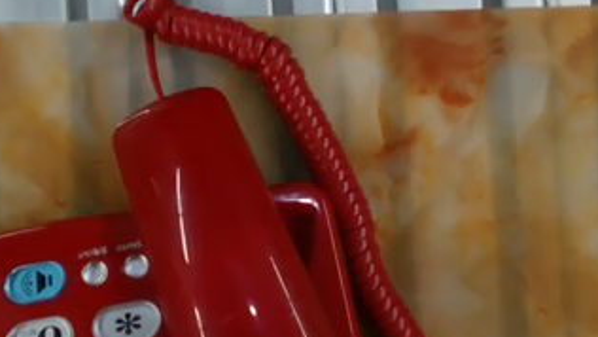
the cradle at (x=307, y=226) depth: 30.4 cm.
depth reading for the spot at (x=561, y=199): 32.7 cm.
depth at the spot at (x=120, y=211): 33.2 cm.
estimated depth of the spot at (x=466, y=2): 32.9 cm.
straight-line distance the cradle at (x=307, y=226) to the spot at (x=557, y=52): 11.7 cm.
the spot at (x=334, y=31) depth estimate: 32.9 cm.
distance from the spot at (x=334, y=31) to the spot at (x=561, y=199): 10.8 cm.
